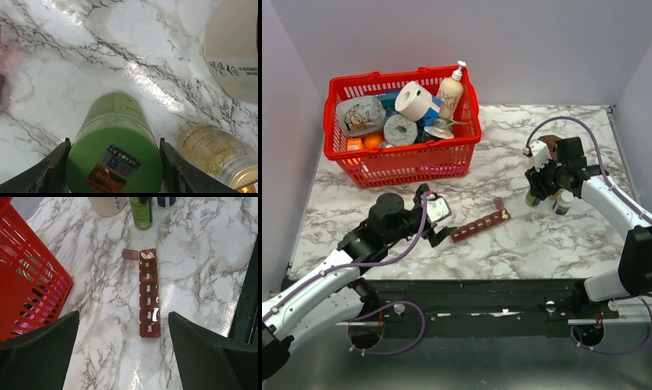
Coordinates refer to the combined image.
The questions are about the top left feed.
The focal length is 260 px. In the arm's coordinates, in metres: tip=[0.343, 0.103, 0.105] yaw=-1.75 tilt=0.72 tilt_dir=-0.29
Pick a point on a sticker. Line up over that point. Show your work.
Sticker: at (114, 170)
Where the gripper would land: (116, 148)
Error right in the image: about -0.002 m
Error up in the image: about -0.003 m
Image right, in the arm's axes = (cos(yaw), sin(yaw)) = (cos(-1.75), sin(-1.75)) = (-0.178, -0.984)
Image up, in the arm's axes = (-sin(yaw), cos(yaw)) = (0.984, -0.178)
Move = error right * image right + error up * image up = -0.002 * (-0.178, -0.984) + (-0.003) * (0.984, -0.178) = (-0.003, 0.003) m
Target = tip + move = (0.343, 0.103) + (-0.003, 0.003) = (0.340, 0.106) m
Distance to move = sqrt((-0.003)^2 + 0.003^2) = 0.004 m
Lined up before moving (within 0.02 m)? 0.004 < 0.02, so yes
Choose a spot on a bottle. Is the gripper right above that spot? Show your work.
Bottle: at (106, 128)
Where the gripper would land: (116, 148)
Error right in the image: about -0.006 m
Error up in the image: about 0.017 m
Image right, in the arm's axes = (cos(yaw), sin(yaw)) = (cos(-1.75), sin(-1.75)) = (-0.178, -0.984)
Image up, in the arm's axes = (-sin(yaw), cos(yaw)) = (0.984, -0.178)
Move = error right * image right + error up * image up = -0.006 * (-0.178, -0.984) + 0.017 * (0.984, -0.178) = (0.018, 0.003) m
Target = tip + move = (0.343, 0.103) + (0.018, 0.003) = (0.361, 0.106) m
Distance to move = sqrt(0.018^2 + 0.003^2) = 0.018 m
Lined up (within 0.02 m)? 0.018 < 0.02, so yes
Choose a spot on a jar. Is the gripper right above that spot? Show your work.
Jar: at (217, 149)
Where the gripper would land: (116, 148)
Error right in the image: about 0.078 m
Error up in the image: about -0.014 m
Image right, in the arm's axes = (cos(yaw), sin(yaw)) = (cos(-1.75), sin(-1.75)) = (-0.178, -0.984)
Image up, in the arm's axes = (-sin(yaw), cos(yaw)) = (0.984, -0.178)
Move = error right * image right + error up * image up = 0.078 * (-0.178, -0.984) + (-0.014) * (0.984, -0.178) = (-0.028, -0.074) m
Target = tip + move = (0.343, 0.103) + (-0.028, -0.074) = (0.315, 0.029) m
Distance to move = sqrt((-0.028)^2 + (-0.074)^2) = 0.079 m
Lined up (within 0.02 m)? 0.079 >= 0.02, so no
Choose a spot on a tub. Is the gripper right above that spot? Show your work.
Tub: at (243, 41)
Where the gripper would land: (116, 148)
Error right in the image: about 0.084 m
Error up in the image: about 0.063 m
Image right, in the arm's axes = (cos(yaw), sin(yaw)) = (cos(-1.75), sin(-1.75)) = (-0.178, -0.984)
Image up, in the arm's axes = (-sin(yaw), cos(yaw)) = (0.984, -0.178)
Move = error right * image right + error up * image up = 0.084 * (-0.178, -0.984) + 0.063 * (0.984, -0.178) = (0.047, -0.094) m
Target = tip + move = (0.343, 0.103) + (0.047, -0.094) = (0.390, 0.009) m
Distance to move = sqrt(0.047^2 + (-0.094)^2) = 0.105 m
Lined up (within 0.02 m)? 0.105 >= 0.02, so no
